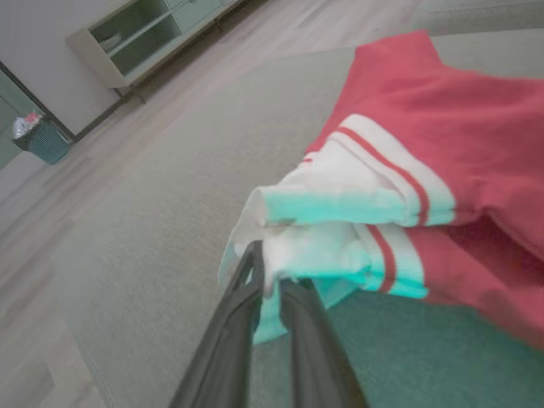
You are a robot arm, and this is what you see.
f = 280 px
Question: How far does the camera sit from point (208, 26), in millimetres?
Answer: Estimated at 2453 mm.

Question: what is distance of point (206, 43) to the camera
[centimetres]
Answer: Around 227.2 cm.

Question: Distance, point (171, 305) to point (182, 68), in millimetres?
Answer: Somewhere around 2231 mm.

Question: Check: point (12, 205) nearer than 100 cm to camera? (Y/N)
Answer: N

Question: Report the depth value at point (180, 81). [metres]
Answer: It's 1.889 m away.

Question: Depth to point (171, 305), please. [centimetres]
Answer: 20.6 cm, roughly.

